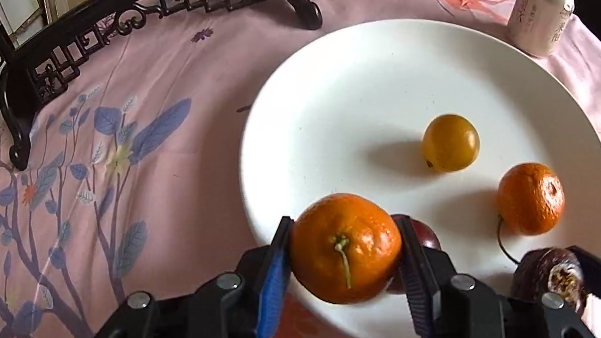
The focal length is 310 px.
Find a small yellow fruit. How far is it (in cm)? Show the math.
Pixel: (451, 144)
Edge pixels: (450, 114), (450, 172)
Size in pixels = 172 - 114 = 58 px
Actual size ≈ 3.5 cm
Depth = focal length * actual size / size in pixels = 310 * 3.5 / 58 = 18.7 cm
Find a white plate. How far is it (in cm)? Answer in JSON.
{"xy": [342, 115], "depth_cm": 22.2}
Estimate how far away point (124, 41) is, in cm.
30.5
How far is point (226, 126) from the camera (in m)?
0.219
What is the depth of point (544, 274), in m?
0.096
